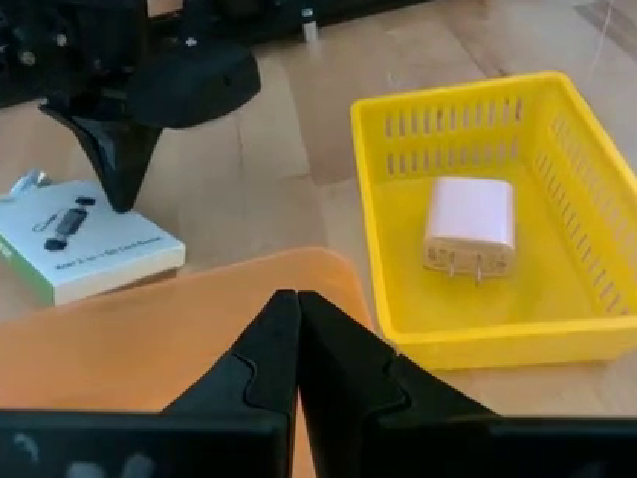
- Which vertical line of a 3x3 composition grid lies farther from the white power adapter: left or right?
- Left
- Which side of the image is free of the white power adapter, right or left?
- Left
